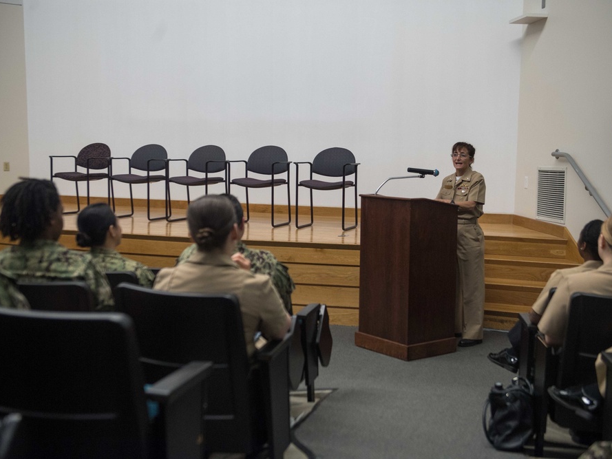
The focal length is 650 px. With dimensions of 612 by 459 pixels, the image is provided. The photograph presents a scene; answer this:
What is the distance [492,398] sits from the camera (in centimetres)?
283

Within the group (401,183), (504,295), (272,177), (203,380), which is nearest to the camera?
(203,380)

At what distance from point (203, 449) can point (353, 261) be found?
126 inches

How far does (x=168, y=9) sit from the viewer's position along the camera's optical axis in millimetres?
8113

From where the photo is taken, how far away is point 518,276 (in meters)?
5.30

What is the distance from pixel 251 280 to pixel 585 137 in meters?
4.61

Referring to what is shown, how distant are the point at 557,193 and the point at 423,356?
2.80 metres

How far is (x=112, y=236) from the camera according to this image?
111 inches

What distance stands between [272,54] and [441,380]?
16.8 feet

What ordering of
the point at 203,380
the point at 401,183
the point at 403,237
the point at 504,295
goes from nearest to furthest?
the point at 203,380 < the point at 403,237 < the point at 504,295 < the point at 401,183

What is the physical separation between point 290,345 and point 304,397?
906mm

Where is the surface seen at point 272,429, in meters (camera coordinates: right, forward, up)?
(-0.12, 2.28, -0.70)

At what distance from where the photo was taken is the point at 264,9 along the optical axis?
25.5ft

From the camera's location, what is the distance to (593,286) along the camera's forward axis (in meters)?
2.52

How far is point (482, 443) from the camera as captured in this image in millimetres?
2886

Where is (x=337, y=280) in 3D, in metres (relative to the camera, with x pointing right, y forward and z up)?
(0.25, 5.15, -0.40)

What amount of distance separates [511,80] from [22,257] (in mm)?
5972

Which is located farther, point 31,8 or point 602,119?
point 31,8

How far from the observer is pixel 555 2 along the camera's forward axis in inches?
241

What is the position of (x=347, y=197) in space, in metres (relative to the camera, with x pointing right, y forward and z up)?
(0.49, 7.68, 0.38)

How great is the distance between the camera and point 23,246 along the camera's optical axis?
2.22 metres

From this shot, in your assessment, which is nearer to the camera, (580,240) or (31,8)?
(580,240)

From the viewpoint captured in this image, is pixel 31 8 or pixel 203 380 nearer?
pixel 203 380
